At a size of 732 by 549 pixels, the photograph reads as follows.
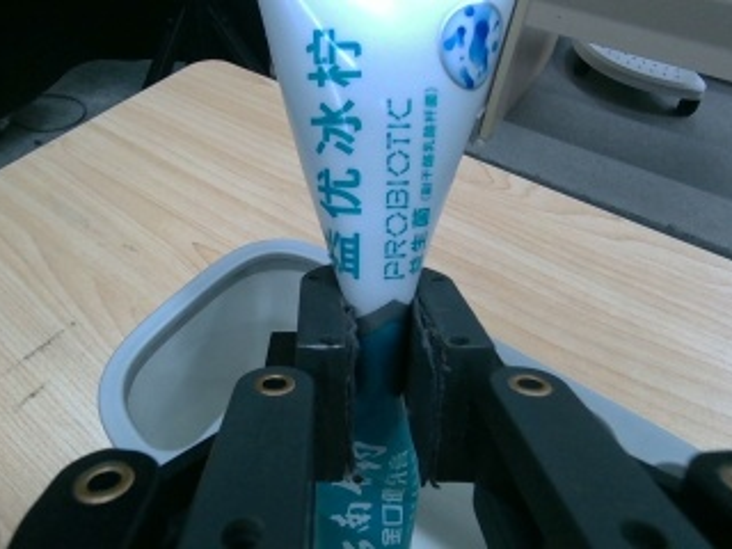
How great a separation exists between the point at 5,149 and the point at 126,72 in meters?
0.466

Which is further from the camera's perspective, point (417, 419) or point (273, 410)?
point (417, 419)

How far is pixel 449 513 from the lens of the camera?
0.193 m

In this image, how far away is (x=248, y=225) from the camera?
1.023 feet

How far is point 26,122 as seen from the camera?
4.498 ft

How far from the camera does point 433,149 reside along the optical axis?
0.249 feet

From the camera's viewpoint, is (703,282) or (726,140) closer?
(703,282)

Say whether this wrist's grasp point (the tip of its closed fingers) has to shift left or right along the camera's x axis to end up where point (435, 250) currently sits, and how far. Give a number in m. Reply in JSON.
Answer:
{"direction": "right", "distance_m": 0.042}

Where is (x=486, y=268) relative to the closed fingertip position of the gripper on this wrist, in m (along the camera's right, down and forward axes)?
(0.071, -0.010, 0.193)

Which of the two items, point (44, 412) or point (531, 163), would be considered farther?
point (531, 163)

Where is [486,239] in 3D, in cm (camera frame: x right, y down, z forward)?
(7.5, -2.3, 32.2)

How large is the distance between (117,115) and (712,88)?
1.939m

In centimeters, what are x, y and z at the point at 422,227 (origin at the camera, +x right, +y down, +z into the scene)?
(0.9, -0.8, 8.3)

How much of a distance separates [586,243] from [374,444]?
0.273 metres

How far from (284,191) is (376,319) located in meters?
0.261

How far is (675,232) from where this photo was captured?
1.244 metres

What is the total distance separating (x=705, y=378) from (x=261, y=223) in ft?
0.853

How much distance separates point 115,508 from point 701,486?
65 millimetres

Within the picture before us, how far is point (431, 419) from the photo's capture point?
8.0 centimetres

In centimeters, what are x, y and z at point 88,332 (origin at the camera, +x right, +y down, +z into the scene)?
(-14.7, 3.1, 25.2)

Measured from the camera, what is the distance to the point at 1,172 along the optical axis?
0.328 m

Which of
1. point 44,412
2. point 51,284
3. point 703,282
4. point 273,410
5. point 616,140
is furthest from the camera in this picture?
point 616,140

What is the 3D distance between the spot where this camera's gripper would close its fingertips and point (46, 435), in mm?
190

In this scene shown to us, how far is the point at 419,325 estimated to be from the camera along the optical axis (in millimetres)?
87

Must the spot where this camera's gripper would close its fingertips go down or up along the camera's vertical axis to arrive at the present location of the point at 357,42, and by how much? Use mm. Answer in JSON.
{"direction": "up", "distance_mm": 37}

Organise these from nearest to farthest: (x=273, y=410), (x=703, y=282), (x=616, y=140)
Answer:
1. (x=273, y=410)
2. (x=703, y=282)
3. (x=616, y=140)

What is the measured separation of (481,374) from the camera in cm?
7.7
